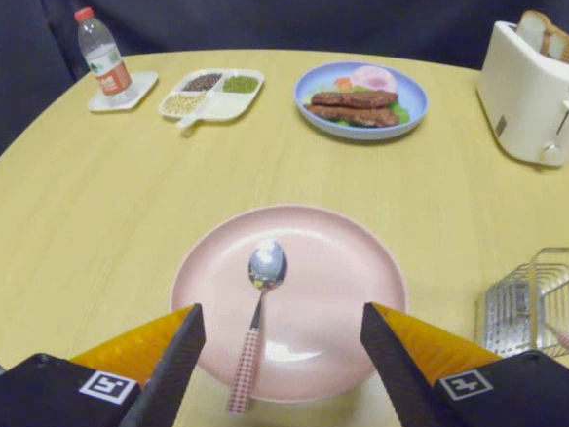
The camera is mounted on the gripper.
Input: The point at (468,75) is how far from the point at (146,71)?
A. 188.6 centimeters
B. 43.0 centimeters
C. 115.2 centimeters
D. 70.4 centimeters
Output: D
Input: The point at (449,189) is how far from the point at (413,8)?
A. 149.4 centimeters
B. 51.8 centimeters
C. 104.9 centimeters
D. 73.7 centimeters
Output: B
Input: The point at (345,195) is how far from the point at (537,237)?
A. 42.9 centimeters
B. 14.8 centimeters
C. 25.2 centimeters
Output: C
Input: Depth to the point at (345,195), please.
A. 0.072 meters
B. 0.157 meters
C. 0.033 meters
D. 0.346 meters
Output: D
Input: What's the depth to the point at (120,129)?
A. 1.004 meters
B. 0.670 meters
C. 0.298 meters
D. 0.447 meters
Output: D
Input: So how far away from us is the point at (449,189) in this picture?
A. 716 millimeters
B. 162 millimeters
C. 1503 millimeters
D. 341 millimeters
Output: D
